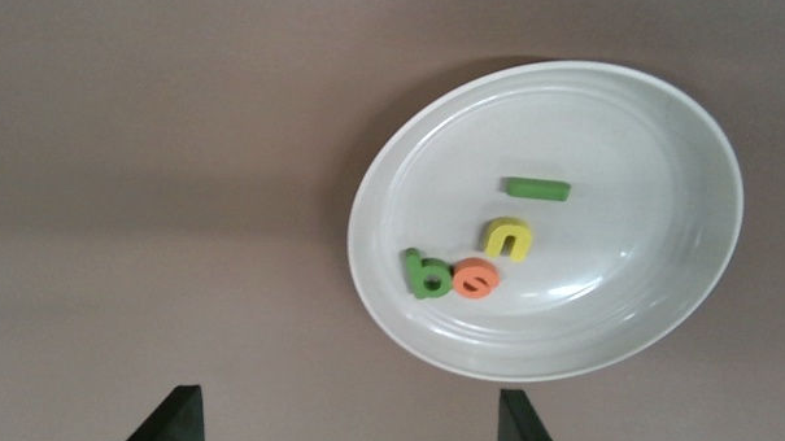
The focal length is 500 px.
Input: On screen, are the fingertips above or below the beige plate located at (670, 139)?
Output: The fingertips appear below the beige plate located at (670, 139) in the 2D image.
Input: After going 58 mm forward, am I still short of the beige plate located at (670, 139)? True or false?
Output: true
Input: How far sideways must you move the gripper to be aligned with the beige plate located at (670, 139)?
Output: That's 14.6 cm to the right.
